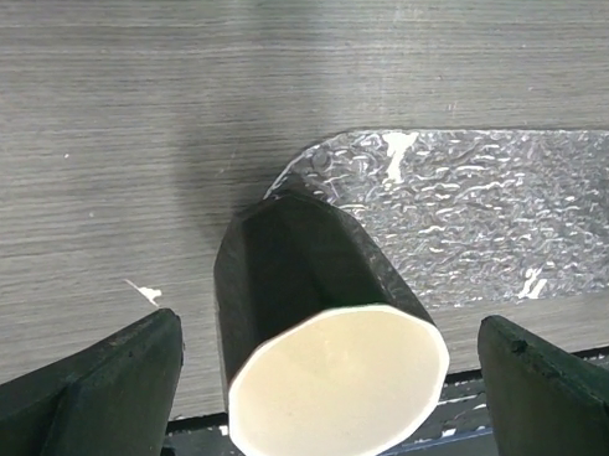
Operator: How big is the depth gap between the spot at 211,176 and the spot at 266,413? No need to be exact.
Robot: Around 3 in deeper.
Operator: Work out how far the spot at 143,188 is from the camera's viewpoint. No need to be exact.
Robot: About 10 in from the camera.
Operator: How far off is the spot at 462,181 from whoever took this picture? No need to be exact.
Robot: The camera is 12 in from the spot at 462,181.
Operator: Measure the straight-line distance from the spot at 462,181 to the spot at 573,245. No need to be exact.
Robot: Just about 4 in.
